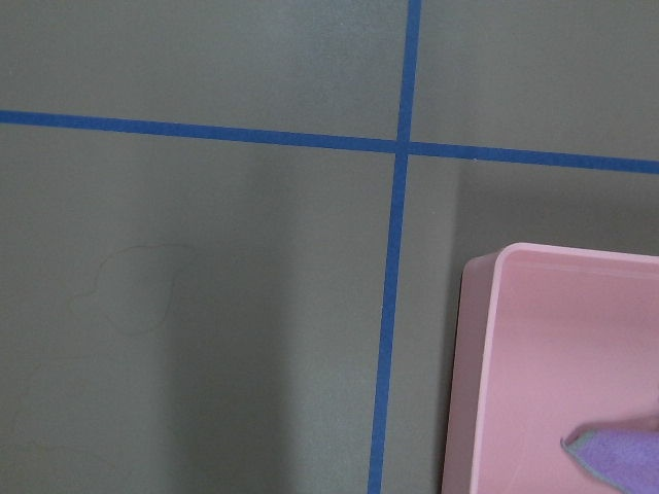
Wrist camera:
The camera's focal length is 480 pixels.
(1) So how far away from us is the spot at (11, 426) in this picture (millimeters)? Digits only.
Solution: 372
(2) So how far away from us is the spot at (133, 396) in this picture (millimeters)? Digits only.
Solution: 370
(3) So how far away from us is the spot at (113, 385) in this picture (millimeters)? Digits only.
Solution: 370
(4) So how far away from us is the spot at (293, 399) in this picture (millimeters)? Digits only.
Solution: 368
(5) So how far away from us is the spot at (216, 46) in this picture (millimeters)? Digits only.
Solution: 373
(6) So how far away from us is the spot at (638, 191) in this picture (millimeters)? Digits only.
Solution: 365
